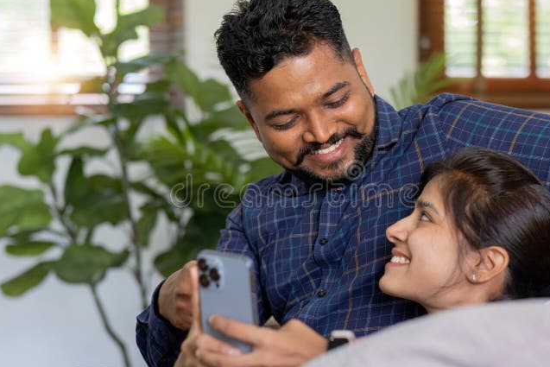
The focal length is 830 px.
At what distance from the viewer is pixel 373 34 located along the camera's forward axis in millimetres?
3244

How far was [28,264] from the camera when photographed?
3214 millimetres

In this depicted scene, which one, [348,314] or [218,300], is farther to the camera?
[348,314]

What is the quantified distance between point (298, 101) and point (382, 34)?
1978 millimetres

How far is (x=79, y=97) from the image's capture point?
10.6 feet

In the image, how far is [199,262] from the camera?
3.13ft

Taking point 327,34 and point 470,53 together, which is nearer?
point 327,34

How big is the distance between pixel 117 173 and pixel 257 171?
2.54 ft

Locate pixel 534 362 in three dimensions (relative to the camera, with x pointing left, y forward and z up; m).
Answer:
(-0.22, 0.69, -0.15)

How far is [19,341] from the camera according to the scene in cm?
326

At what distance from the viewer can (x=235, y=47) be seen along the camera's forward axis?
1.42m

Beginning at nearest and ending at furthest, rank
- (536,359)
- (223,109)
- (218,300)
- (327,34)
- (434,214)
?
(536,359), (218,300), (434,214), (327,34), (223,109)

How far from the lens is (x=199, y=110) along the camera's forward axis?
316cm

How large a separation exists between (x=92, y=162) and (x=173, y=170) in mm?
623

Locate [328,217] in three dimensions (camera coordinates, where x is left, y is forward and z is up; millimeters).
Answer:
(-87, 1358, -55)

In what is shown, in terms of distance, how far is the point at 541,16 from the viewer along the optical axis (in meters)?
3.27

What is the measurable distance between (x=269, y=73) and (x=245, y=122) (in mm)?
1356

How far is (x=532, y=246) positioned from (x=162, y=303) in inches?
22.1

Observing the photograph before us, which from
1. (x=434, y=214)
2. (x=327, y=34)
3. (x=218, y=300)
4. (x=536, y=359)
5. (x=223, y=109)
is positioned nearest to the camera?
(x=536, y=359)

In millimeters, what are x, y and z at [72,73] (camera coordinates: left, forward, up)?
(778, 3226, 421)

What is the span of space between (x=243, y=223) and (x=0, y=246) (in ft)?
6.58

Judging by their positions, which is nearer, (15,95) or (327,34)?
(327,34)

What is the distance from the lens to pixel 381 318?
1255mm
